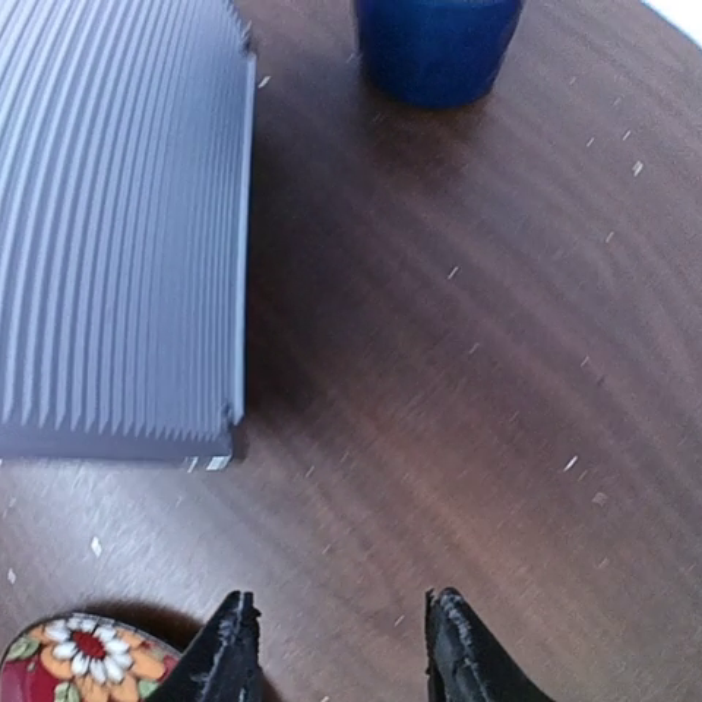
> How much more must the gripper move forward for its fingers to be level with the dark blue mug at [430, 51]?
Estimated 18.0 cm.
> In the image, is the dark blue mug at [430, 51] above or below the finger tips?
In the image, the dark blue mug at [430, 51] is above the finger tips.
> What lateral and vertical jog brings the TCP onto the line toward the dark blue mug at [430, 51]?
I'd say 4.3 cm right and 13.4 cm up.
